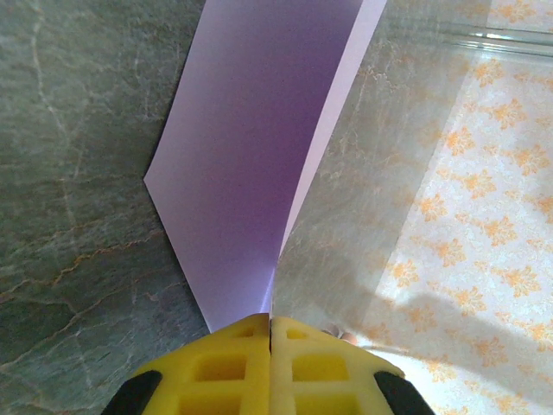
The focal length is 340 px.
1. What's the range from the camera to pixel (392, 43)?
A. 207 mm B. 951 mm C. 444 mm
A
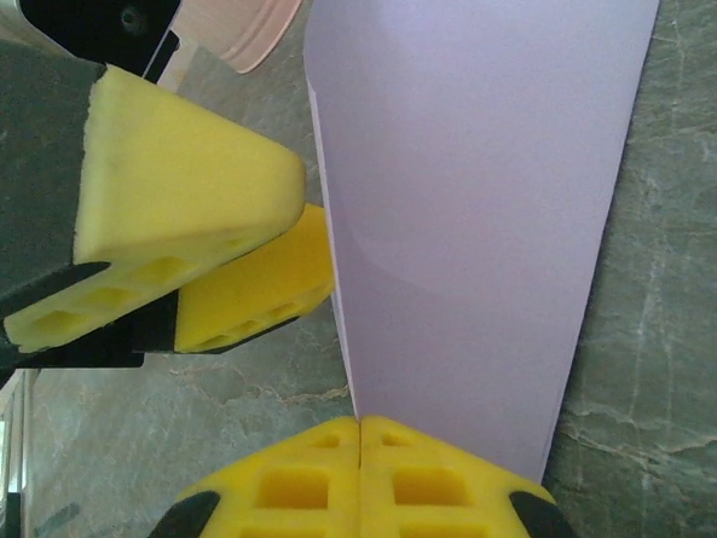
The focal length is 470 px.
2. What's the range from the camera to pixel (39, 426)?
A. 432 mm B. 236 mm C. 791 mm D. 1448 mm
A
